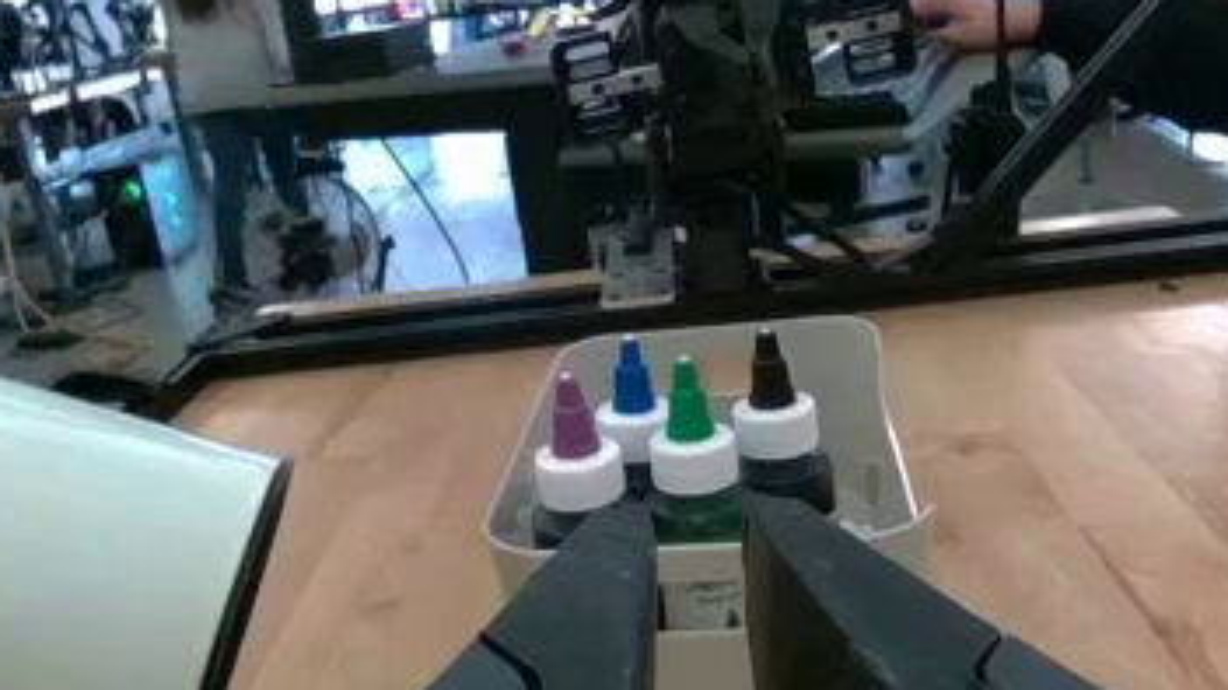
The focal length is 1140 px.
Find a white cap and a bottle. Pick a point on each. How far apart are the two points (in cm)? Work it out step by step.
White cap: at (579, 481), depth ≈ 34.6 cm
Bottle: at (778, 429), depth ≈ 36.7 cm
Difference across the image ≈ 6.6 cm
Depth difference = 36.7 − 34.6 = 2.1 cm
Total distance = √(difference across the image² + depth difference²) = √(6.6² + 2.1²) = 6.9 cm
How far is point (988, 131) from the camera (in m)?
0.843
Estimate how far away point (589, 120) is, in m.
0.601
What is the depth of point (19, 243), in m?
4.515
